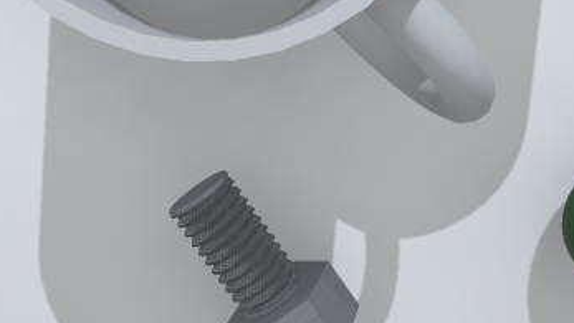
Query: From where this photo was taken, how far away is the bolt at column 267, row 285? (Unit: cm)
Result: ~17.8 centimetres
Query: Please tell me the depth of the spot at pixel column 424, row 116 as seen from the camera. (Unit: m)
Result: ~0.198 metres
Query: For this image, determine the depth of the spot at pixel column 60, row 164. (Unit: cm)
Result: ~19.1 centimetres
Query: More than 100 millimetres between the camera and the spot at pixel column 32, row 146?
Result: yes
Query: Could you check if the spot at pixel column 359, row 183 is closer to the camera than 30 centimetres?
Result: yes
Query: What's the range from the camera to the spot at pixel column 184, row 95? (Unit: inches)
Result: ~7.5 inches
